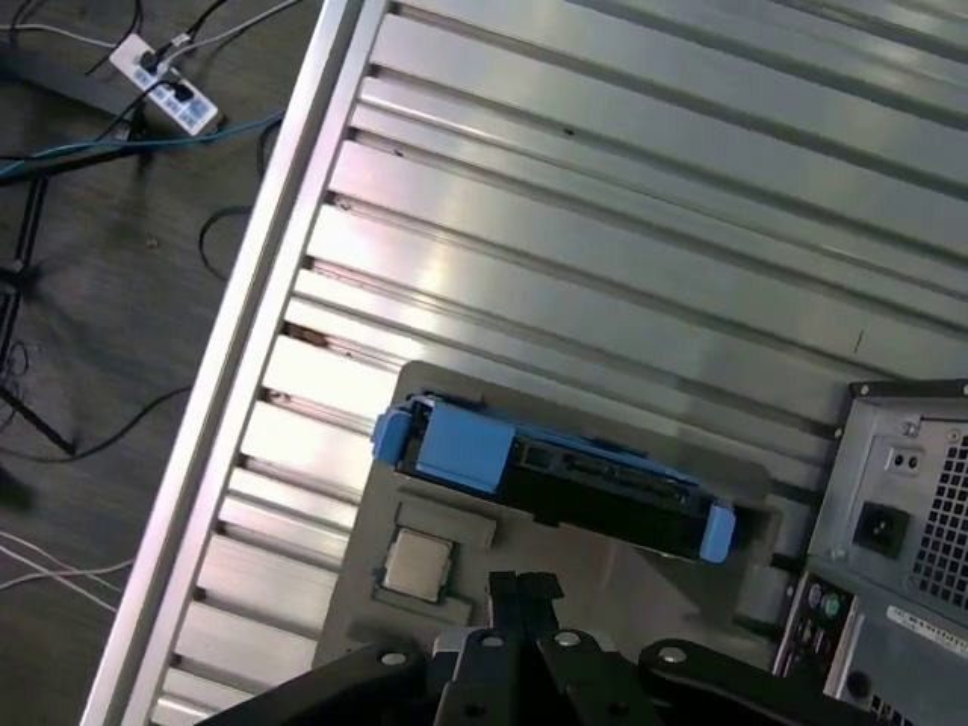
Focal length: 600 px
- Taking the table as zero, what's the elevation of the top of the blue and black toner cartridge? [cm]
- 17 centimeters.
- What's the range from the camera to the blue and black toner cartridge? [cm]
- 19 centimeters.
